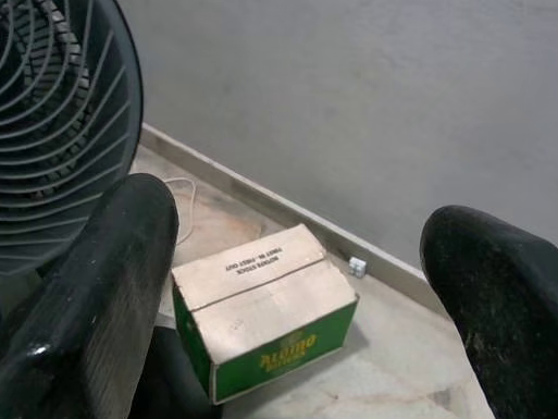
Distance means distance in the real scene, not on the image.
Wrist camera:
Distance of the point at (411, 138) relative to the point at (268, 79)? Roughly is fine. Answer: 0.29 m
Please determine whether the box at (263, 305) is closer to the camera than the point at (411, 345). (Y/N) Answer: Y
Is it the point at (391, 250) or the point at (146, 323) that's farther from the camera? Answer: The point at (391, 250)
